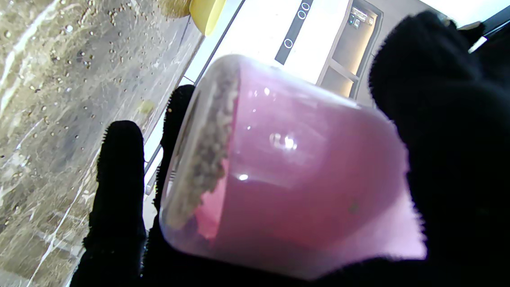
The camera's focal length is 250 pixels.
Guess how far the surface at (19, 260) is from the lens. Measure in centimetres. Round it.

21 cm

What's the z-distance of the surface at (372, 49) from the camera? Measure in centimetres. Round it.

88 cm

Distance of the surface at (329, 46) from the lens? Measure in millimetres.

805 mm

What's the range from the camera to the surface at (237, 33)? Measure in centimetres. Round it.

70 cm

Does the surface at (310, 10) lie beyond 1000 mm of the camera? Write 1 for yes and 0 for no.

0

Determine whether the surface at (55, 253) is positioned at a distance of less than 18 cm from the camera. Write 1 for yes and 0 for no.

0

